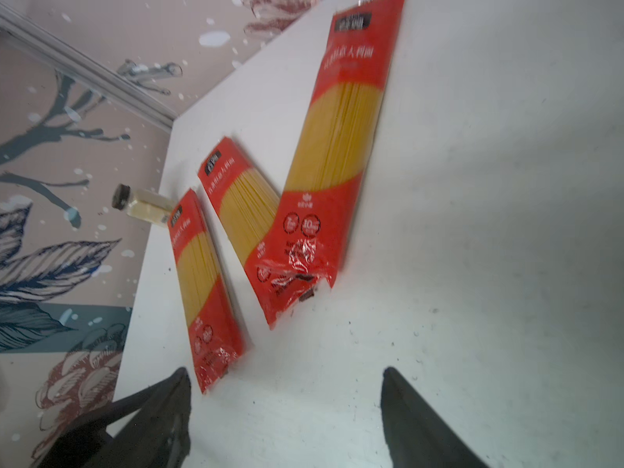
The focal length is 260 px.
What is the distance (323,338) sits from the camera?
254 millimetres

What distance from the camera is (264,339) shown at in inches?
11.63

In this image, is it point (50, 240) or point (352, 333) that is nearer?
point (352, 333)

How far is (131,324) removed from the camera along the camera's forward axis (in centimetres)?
50.3

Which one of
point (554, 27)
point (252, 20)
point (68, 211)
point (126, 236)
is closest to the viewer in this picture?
point (554, 27)

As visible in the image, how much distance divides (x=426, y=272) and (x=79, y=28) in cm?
71.8

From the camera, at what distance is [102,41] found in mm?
487

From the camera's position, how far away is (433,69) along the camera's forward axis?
0.257 metres

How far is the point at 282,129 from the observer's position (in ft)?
1.203

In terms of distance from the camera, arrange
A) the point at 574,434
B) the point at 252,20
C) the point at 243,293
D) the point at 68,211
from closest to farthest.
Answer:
1. the point at 574,434
2. the point at 243,293
3. the point at 252,20
4. the point at 68,211

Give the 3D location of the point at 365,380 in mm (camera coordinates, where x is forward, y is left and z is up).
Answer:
(224, -42, -113)

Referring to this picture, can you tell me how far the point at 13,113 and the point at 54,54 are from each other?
0.141 m

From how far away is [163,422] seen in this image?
2.73 inches

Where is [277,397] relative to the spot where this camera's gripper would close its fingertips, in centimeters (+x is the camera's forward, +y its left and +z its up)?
(17.3, 2.6, -10.7)

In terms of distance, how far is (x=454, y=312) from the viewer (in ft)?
0.658

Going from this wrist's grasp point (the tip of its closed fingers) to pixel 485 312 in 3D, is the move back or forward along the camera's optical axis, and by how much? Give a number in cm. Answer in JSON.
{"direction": "forward", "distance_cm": 9.7}

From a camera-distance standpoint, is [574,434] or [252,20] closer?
[574,434]

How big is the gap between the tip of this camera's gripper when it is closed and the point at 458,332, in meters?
0.152

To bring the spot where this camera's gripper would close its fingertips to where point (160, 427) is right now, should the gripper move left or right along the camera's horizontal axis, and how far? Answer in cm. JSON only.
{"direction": "left", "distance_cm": 3.1}

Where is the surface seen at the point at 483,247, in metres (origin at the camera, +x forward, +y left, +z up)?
(0.201, -0.120, -0.009)

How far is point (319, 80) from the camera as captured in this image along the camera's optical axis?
11.62 inches

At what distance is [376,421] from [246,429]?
5.97 inches

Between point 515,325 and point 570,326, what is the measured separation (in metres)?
0.024

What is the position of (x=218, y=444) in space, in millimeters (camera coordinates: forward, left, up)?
(297, 110, -227)

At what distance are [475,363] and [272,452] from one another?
7.92 inches

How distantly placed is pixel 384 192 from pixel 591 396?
17.3 cm

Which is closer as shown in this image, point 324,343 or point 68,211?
point 324,343
